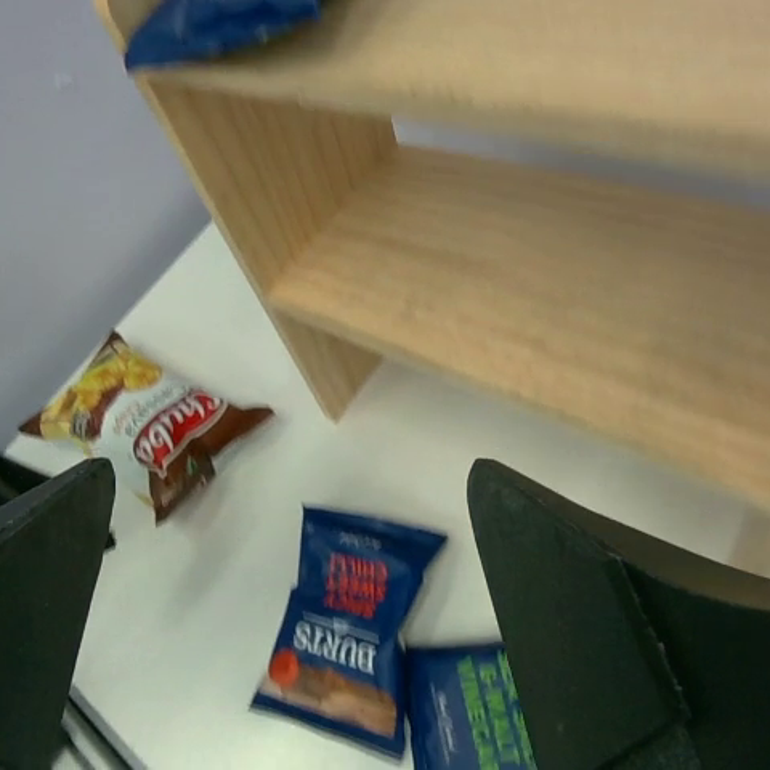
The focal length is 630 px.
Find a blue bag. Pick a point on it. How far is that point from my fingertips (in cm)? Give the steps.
Where the fingertips would meet: at (287, 473), depth ≈ 14.9 cm
Blue bag: at (332, 677), depth ≈ 52.6 cm
Ahead = object depth − fingertip depth = 52.6 − 14.9 = 37.7 cm
Right of the fingertips ≈ 3.3 cm
Down from the fingertips ≈ 22.1 cm
Distance = √(ahead² + right² + down²) = √(37.7² + 3.3² + 22.1²) = 43.8 cm
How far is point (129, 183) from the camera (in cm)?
88.2
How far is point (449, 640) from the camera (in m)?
0.53
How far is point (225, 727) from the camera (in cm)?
55.5
